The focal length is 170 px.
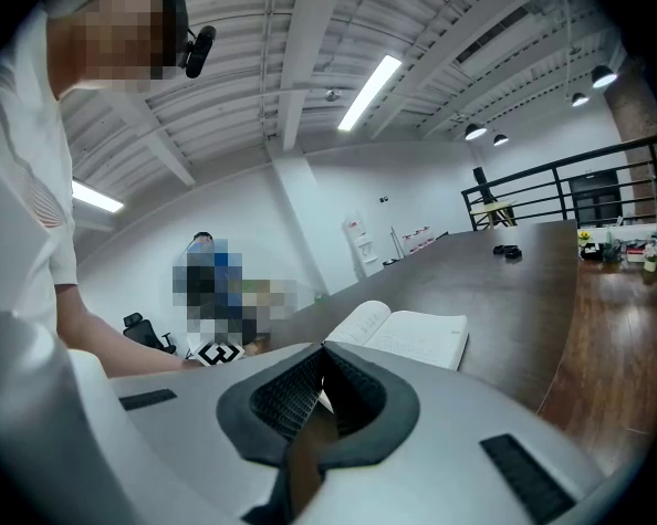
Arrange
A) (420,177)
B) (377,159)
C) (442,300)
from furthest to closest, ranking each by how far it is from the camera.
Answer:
(420,177) → (377,159) → (442,300)

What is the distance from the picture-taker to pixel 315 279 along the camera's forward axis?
2.818 meters

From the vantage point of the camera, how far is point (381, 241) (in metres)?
3.164

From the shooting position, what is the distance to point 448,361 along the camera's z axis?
20.6 centimetres

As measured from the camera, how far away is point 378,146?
10.320ft

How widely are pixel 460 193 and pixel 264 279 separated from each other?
5.636 meters

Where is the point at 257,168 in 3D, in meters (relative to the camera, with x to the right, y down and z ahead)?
(-1.172, -1.553, 2.408)

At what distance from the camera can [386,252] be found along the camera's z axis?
3.196 meters

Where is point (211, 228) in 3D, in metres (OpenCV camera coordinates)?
(-1.822, -0.533, 2.263)

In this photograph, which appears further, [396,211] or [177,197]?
[396,211]

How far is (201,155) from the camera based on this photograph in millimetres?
1928

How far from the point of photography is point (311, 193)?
2.533 m

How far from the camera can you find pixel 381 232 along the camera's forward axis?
3.165m

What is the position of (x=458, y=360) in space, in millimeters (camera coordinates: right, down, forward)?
(213, 162, 212)

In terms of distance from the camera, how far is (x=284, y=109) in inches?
64.06

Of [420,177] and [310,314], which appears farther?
[420,177]

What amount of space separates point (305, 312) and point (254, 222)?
2198 millimetres

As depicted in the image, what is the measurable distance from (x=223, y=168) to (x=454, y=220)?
539.9cm

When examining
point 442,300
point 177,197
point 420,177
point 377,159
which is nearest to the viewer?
point 442,300

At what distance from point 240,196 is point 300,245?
1274mm

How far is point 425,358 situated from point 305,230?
2.434 metres

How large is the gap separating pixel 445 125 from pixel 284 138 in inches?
194.36
